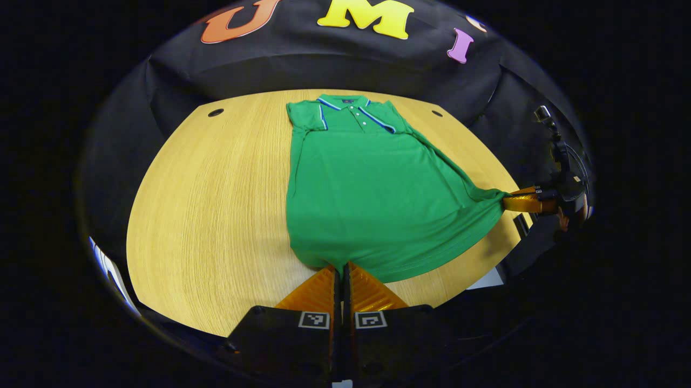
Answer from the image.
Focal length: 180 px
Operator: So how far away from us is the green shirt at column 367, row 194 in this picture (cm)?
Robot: 25.9
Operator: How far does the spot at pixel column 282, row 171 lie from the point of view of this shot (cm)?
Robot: 27.2
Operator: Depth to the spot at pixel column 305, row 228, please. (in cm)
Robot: 21.4
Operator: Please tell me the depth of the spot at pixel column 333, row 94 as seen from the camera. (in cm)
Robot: 49.1
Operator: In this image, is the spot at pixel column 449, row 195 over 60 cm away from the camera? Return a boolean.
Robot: False
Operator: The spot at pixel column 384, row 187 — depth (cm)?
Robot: 27.2
